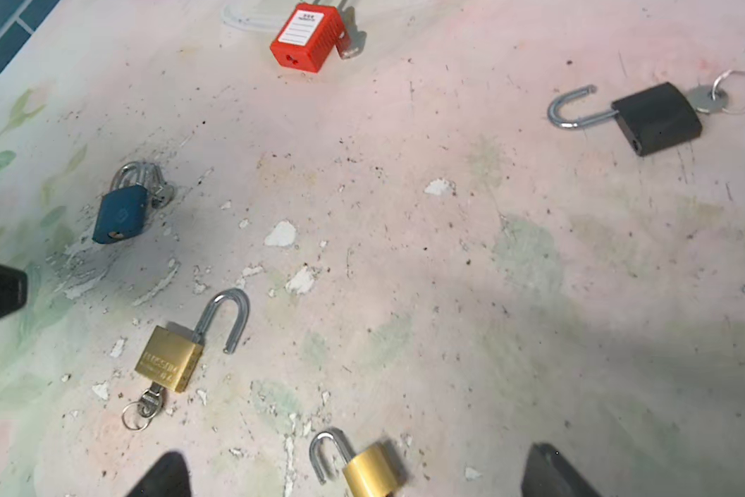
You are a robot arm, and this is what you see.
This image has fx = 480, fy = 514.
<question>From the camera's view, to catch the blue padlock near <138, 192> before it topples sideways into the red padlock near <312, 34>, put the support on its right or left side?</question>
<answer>Right</answer>
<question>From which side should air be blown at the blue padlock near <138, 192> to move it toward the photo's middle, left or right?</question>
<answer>Left</answer>
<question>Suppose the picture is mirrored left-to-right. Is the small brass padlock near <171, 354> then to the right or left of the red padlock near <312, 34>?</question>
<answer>Right</answer>
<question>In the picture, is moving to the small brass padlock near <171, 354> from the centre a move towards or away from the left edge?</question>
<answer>Towards</answer>
